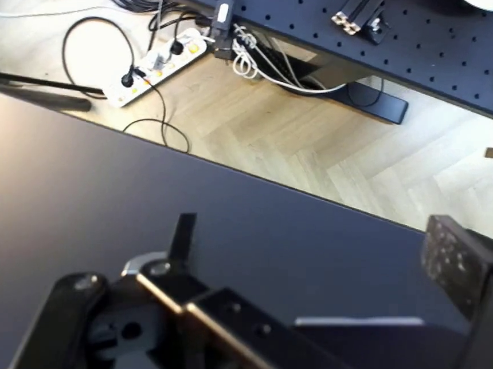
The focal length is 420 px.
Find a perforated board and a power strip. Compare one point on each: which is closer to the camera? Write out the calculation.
Perforated board: at (447, 49), depth: about 49.4 cm
Power strip: at (160, 64), depth: about 119.3 cm
Compare the depths: 49.4 < 119.3
Closer: perforated board
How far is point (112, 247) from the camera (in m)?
0.525
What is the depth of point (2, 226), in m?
0.518
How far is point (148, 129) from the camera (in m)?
1.249
